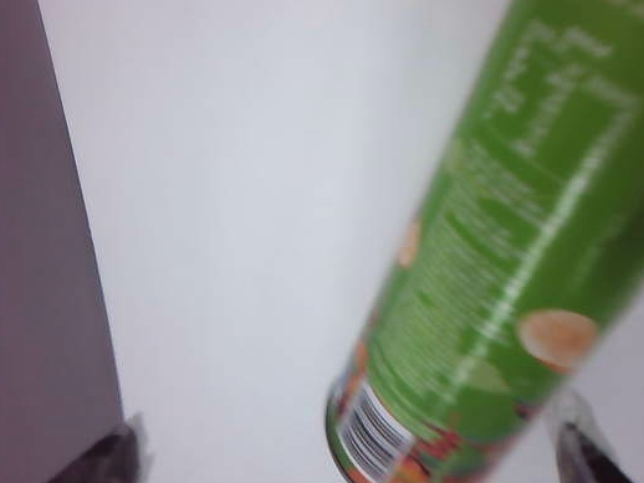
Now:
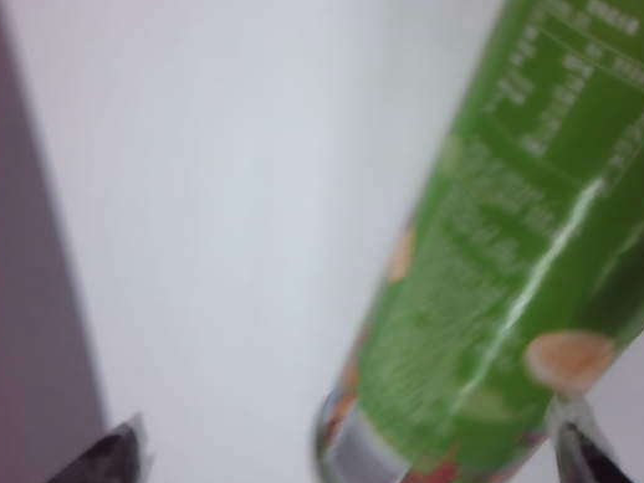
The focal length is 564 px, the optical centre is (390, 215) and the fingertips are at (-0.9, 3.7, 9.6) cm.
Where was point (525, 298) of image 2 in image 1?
[520, 281]
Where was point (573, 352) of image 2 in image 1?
[563, 331]
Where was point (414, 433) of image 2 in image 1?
[420, 405]
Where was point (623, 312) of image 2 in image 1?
[605, 296]
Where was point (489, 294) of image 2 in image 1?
[487, 278]
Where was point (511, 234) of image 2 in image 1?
[506, 224]
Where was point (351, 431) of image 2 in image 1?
[361, 404]
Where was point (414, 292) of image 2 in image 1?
[420, 276]
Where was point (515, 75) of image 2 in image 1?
[508, 88]
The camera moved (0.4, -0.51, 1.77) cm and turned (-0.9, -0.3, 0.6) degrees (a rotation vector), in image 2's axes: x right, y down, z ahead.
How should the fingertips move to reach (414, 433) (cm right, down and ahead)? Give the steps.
Match in image 1: (420, 405)
Lens distortion: small
Without the rotation = (420, 405) rotated by (0.9, 0.3, -0.6) degrees = (425, 395)
Shift in y = 395 - 433 = -38 px
Pixels from centre = 395 - 215 = 180 px
Depth = (focal length × move down - pixels from centre × move ahead) / shift = (564 × (-0.51) - 180 × 1.77) / (-38) = (-287.64 - 318.6) / (-38) = -606.24 / (-38) = 16.0 cm
Right of the camera = (x - centre x) × depth / focal length = (414 - 390) × 16.0 / 564 = 0.7 cm
Down from the camera = (y - centre y) × depth / focal length = (433 - 215) × 16.0 / 564 = 6.2 cm
From the fingertips = (right, down, depth) - fingertips = (0.7, 6.2, 16.0) - (-0.9, 3.7, 9.6) = (1.6, 2.5, 6.4) cm
Between the fingers? no
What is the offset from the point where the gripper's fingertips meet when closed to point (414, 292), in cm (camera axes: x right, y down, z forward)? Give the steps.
Match in image 1: (420, 276)
Lens distortion: small
Without the rotation = (420, 276) rotated by (0.9, 0.3, -0.6) degrees = (424, 267)
Shift in y = 267 - 292 = -25 px
Pixels from centre = 267 - 215 = 52 px
Depth = (focal length × move down - pixels from centre × move ahead) / shift = (564 × (-0.51) - 52 × 1.77) / (-25) = (-287.64 - 92.04) / (-25) = -379.68 / (-25) = 15.2 cm
Right of the camera = (x - centre x) × depth / focal length = (414 - 390) × 15.2 / 564 = 0.6 cm
Down from the camera = (y - centre y) × depth / focal length = (292 - 215) × 15.2 / 564 = 2.1 cm
From the fingertips = (right, down, depth) - fingertips = (0.6, 2.1, 15.2) - (-0.9, 3.7, 9.6) = (1.5, -1.6, 5.6) cm
Between the fingers? no
